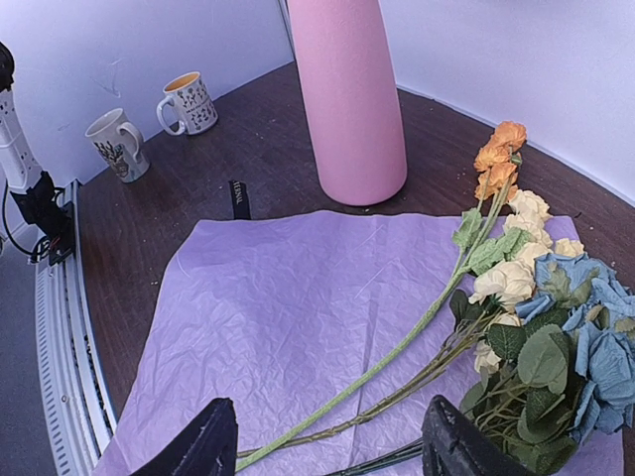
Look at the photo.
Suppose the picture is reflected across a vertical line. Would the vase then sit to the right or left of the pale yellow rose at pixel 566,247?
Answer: right
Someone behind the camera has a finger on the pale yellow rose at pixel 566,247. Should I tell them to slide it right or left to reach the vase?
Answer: left
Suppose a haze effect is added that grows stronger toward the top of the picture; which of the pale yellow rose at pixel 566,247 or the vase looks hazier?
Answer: the vase
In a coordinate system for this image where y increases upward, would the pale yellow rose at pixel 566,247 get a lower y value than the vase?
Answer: yes
